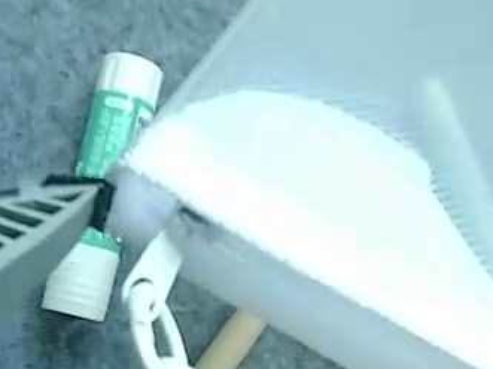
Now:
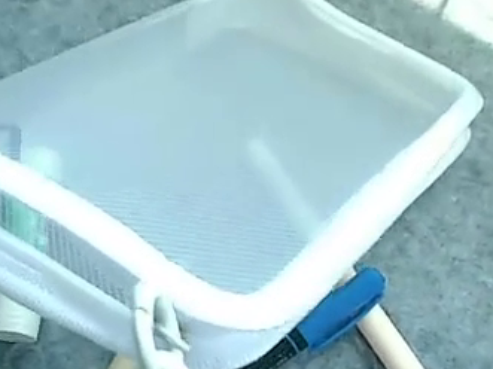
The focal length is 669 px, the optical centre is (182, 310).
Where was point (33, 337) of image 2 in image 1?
[99, 320]
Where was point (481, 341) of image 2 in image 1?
out of view
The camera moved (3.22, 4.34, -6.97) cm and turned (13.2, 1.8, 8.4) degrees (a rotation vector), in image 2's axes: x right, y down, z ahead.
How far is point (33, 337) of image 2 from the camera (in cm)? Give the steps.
In image 1: (99, 320)
Lens distortion: small
Corrected for the turn = (99, 320) rotated by (-13.2, -1.8, -8.4) degrees = (89, 492)
Disparity in y = 492 − 337 = 155 px
Pixels from centre = 492 − 310 = 182 px
Depth = (focal length × move down − pixels from centre × move ahead) / disparity = (669 × 4.34 − 182 × (-6.97)) / 155 = (2903.46 − (-1268.54)) / 155 = 4172 / 155 = 26.9 cm
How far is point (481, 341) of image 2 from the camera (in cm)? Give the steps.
In image 1: out of view, so can't triangulate
Depth ≈ 27.8 cm
